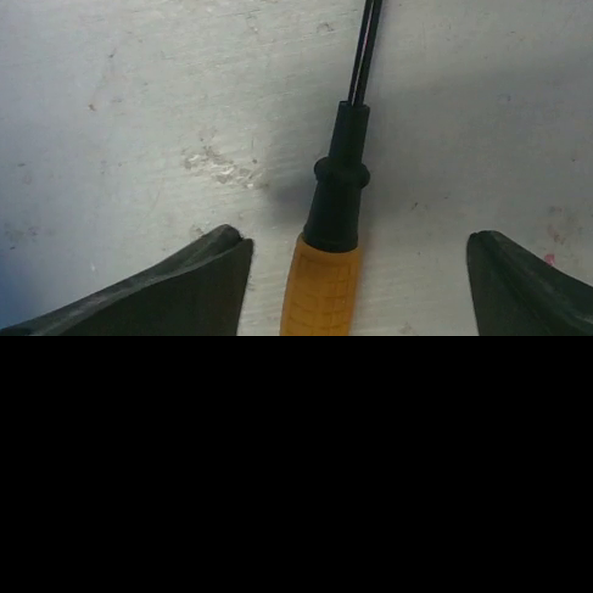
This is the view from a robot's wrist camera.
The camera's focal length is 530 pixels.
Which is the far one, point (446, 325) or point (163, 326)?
point (446, 325)
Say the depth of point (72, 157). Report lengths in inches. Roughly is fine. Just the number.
7
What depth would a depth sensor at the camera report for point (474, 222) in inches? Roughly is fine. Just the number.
6
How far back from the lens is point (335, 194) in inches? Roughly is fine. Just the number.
6
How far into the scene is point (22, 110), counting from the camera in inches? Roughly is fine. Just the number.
7
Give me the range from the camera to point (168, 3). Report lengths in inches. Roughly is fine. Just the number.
6
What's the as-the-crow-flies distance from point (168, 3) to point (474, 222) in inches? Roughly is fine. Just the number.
4
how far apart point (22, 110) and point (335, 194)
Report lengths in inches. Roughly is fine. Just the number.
4
